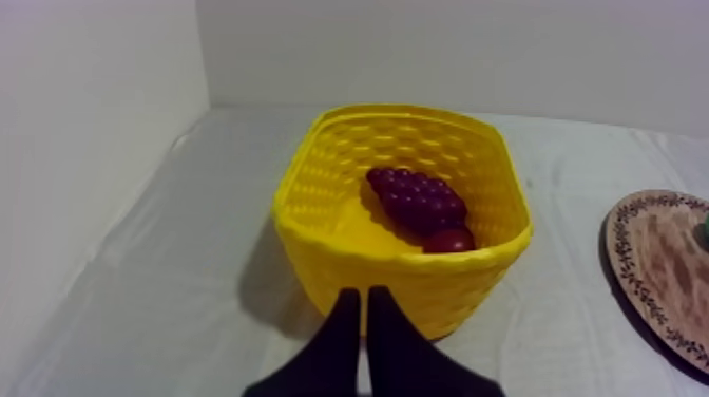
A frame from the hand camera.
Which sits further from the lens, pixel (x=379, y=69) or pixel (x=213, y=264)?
Pixel (x=379, y=69)
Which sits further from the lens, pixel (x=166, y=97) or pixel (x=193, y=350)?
Pixel (x=166, y=97)
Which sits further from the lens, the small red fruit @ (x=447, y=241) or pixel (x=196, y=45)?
Pixel (x=196, y=45)
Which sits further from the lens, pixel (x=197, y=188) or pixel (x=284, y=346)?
Pixel (x=197, y=188)
